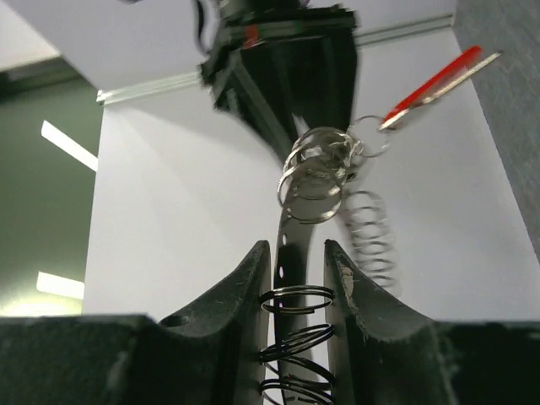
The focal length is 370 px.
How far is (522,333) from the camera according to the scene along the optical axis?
0.031 m

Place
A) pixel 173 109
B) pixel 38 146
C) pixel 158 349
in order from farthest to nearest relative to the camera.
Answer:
pixel 38 146 → pixel 173 109 → pixel 158 349

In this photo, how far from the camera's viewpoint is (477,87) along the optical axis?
72.4cm

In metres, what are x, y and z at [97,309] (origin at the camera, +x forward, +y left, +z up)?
(0.839, 0.380, -0.236)

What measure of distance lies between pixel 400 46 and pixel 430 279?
1.856 ft

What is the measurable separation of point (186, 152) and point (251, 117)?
0.716m

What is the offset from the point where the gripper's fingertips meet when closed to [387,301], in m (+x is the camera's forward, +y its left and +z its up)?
(-0.066, -0.016, -0.004)

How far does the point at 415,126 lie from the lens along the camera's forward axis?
78.1 cm

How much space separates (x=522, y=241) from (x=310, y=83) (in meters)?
0.622

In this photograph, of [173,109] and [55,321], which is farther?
[173,109]

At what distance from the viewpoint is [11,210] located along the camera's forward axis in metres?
1.202

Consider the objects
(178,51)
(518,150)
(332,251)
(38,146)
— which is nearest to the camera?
(332,251)

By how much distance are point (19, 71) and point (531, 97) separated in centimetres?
161.2

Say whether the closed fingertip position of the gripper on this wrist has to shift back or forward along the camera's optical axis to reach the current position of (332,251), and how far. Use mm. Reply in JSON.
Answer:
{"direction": "back", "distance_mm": 27}

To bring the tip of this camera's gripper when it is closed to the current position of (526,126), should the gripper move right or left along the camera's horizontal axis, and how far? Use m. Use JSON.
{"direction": "right", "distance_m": 0.405}

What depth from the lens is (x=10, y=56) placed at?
4.643 ft

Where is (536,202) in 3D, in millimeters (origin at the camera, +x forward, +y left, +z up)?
(564, -442, 1)

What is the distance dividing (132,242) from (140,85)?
0.428m

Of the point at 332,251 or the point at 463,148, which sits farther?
the point at 463,148

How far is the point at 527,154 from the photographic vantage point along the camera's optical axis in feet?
1.853

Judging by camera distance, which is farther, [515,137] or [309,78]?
[515,137]

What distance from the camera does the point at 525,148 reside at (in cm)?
57.0

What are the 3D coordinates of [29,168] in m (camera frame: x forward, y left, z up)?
(1.257, 0.783, 0.112)

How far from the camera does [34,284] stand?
1074 mm

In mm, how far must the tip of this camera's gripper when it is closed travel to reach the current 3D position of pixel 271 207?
660

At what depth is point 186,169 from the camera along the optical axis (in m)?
0.899

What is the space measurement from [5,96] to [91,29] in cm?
81.1
